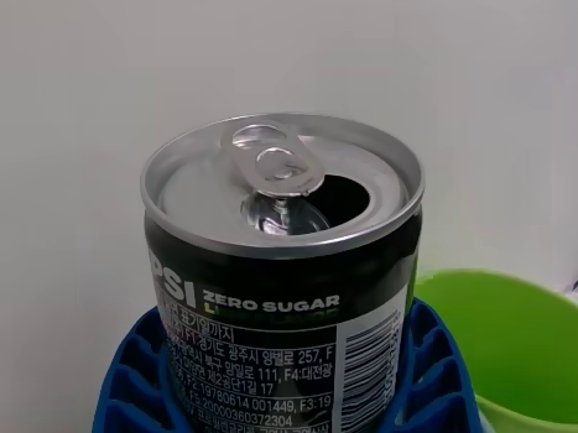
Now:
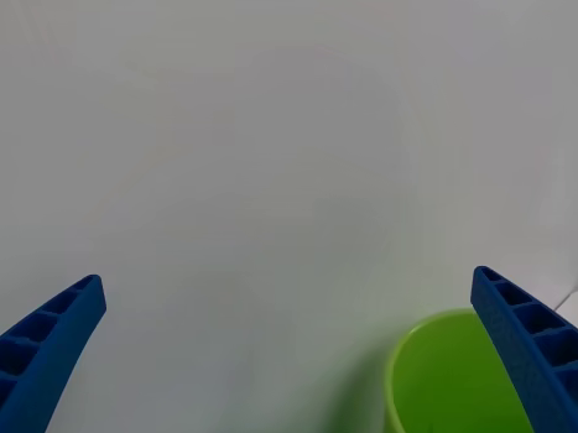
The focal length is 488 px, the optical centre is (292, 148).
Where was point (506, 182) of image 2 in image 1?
[503, 174]
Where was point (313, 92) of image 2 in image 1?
[365, 79]
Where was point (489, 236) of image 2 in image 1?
[487, 218]
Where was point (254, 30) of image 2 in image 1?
[332, 32]
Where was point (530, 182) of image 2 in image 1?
[524, 178]
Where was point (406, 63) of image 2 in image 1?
[430, 66]
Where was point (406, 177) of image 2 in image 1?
[424, 154]
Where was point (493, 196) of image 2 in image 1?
[491, 183]
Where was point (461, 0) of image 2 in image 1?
[473, 23]
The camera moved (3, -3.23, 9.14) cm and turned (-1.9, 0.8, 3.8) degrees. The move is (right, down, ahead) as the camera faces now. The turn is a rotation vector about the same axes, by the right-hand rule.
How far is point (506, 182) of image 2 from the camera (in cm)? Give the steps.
Same point in image 1: (503, 174)
Lens distortion: small
Corrected for the turn = (503, 174) rotated by (1.9, -0.8, -3.8) degrees = (496, 144)
Shift in y = 144 - 182 = -38 px
Pixels from centre = 144 - 148 = -4 px
Depth = (focal length · move down - pixels from centre · move ahead) / shift = (488 · (-3.23) - (-4) · 9.14) / (-38) = (-1576.24 - (-36.56)) / (-38) = -1539.68 / (-38) = 40.5 cm
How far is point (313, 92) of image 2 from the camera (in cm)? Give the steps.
Same point in image 1: (365, 79)
Lens distortion: small
Corrected for the turn = (365, 79) rotated by (1.9, -0.8, -3.8) degrees = (353, 58)
Shift in x = 353 - 313 = 40 px
Pixels from centre = 353 - 292 = 61 px
Depth = (focal length · move right - pixels from centre · move ahead) / shift = (488 · 3 - 61 · 9.14) / 40 = (1464 - 557.54) / 40 = 906.46 / 40 = 22.7 cm
